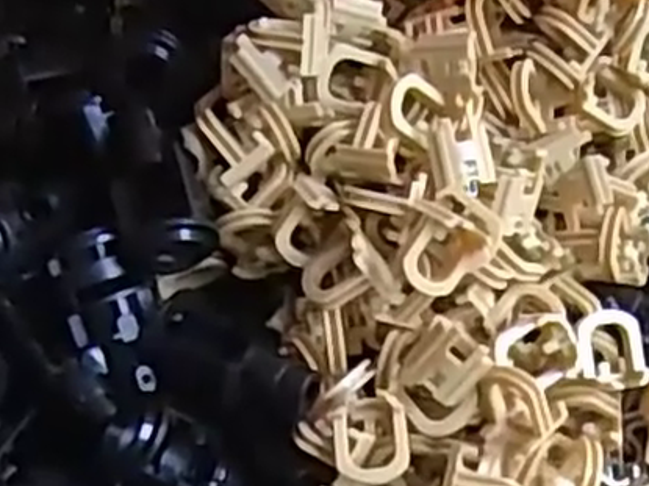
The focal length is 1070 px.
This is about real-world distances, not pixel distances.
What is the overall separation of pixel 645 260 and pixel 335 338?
10.8 centimetres

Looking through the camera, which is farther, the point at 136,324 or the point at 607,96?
the point at 607,96

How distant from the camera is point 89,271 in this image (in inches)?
12.93

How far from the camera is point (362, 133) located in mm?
324

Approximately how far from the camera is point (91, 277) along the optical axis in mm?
328

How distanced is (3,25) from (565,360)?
24.7 cm

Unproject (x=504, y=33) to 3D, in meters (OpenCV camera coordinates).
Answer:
(0.062, -0.072, 0.361)

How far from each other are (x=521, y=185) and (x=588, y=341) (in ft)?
0.17

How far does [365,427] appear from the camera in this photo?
318 mm

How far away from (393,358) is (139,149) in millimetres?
103

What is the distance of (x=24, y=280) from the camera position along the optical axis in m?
0.34

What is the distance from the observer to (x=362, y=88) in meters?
0.35

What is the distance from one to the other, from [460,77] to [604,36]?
5.8 centimetres

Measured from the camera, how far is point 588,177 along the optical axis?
333 millimetres

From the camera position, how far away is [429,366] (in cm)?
30.8

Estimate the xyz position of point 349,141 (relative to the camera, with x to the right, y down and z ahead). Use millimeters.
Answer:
(8, -31, 325)

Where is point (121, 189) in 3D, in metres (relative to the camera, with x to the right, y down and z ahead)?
(-0.062, -0.017, 0.336)

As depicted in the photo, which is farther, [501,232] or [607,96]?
[607,96]

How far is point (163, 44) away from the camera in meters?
0.34

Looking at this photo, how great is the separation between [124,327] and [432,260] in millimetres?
93
